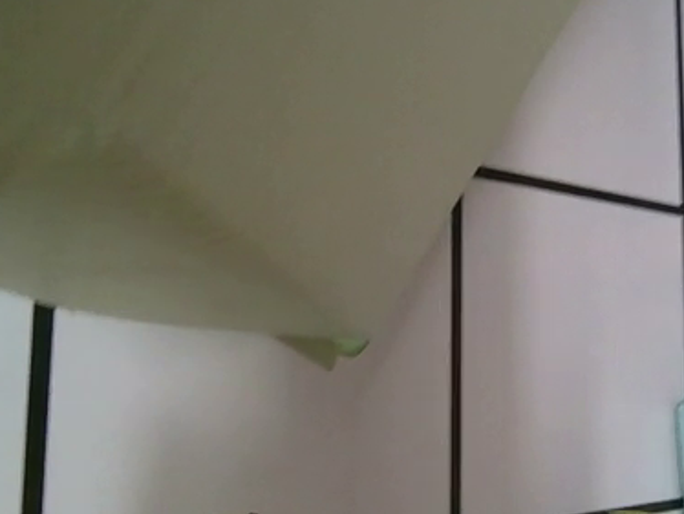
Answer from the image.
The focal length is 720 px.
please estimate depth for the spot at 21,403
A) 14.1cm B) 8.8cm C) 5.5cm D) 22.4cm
A
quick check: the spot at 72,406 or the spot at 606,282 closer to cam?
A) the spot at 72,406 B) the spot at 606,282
A
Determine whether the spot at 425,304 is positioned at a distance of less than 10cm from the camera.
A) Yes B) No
B
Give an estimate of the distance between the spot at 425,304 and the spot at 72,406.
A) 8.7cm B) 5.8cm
A
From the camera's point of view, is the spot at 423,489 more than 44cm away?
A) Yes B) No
B
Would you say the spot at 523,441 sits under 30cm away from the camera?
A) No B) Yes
B
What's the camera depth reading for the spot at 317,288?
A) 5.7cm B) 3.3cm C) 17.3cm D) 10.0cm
C
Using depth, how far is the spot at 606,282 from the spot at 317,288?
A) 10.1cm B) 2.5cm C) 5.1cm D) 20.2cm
A
